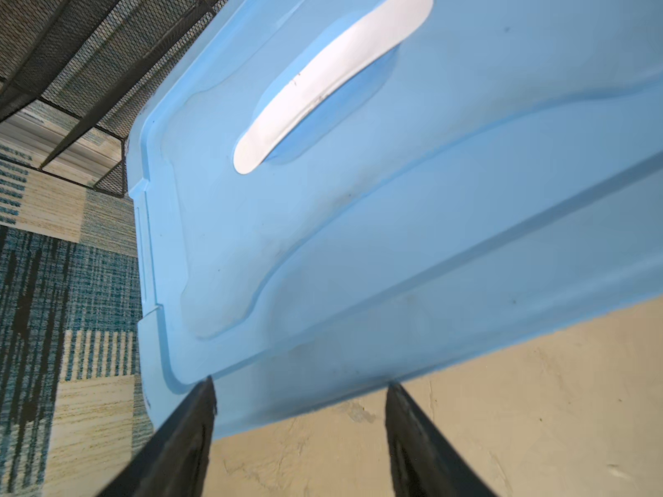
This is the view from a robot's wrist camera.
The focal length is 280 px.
(1) So how far away from us is the blue lid at pixel (434,215) in this picture?
[a] 0.104 meters [b] 0.150 meters [c] 0.216 meters [d] 0.072 meters
Solution: a
(2) Compute the depth of the point at (84,63) in camera coordinates.
[a] 0.365 meters [b] 0.824 meters [c] 0.548 meters
Solution: a
(3) is the point at (82,315) more distant from the lens than the point at (254,281)
[a] No [b] Yes
Solution: b
(4) What's the camera depth reading for the point at (92,315)?
[a] 0.423 meters [b] 0.197 meters
Solution: a
